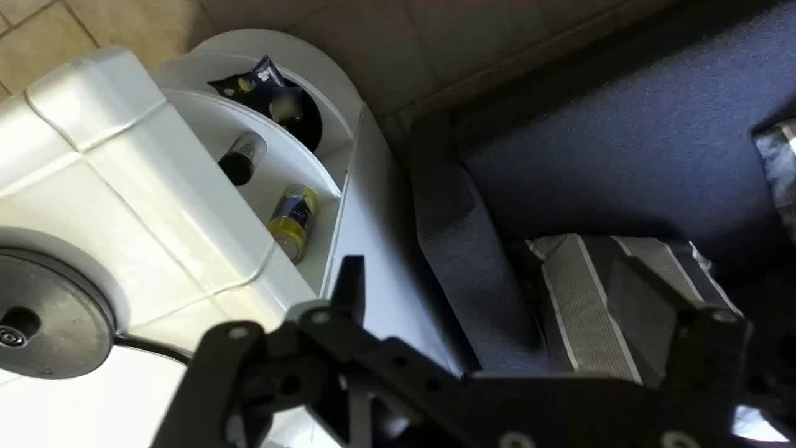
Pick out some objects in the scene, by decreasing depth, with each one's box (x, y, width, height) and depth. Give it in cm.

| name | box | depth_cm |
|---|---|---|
| white corner shelf | [190, 29, 173, 108] | 101.0 |
| white corner shelf | [150, 52, 203, 105] | 86.2 |
| dark gray sofa | [411, 1, 385, 372] | 86.0 |
| black snack bag | [208, 56, 95, 71] | 83.8 |
| white corner shelf | [162, 88, 179, 205] | 69.2 |
| yellow can | [267, 185, 51, 78] | 68.1 |
| metal pot lid | [0, 248, 116, 131] | 40.8 |

